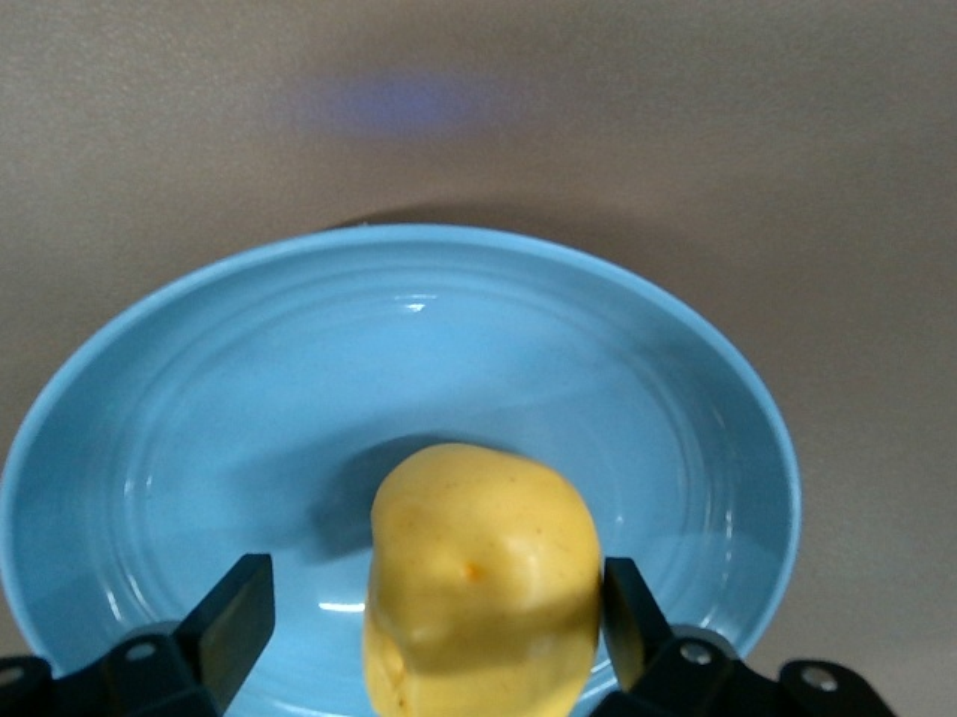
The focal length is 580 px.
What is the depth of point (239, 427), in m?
0.145
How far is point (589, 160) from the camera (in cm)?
12.9
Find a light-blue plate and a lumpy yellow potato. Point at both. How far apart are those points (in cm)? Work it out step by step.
Light-blue plate: at (234, 418), depth: about 14.3 cm
Lumpy yellow potato: at (483, 605), depth: about 12.3 cm
Difference in the image plane: about 7.3 cm
Depth difference = 14.3 - 12.3 = 2.0 cm
Straight-line distance = sqrt(difference in the image plane^2 + depth difference^2) = sqrt(7.3^2 + 2.0^2) = 7.6 cm
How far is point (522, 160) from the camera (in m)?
0.128
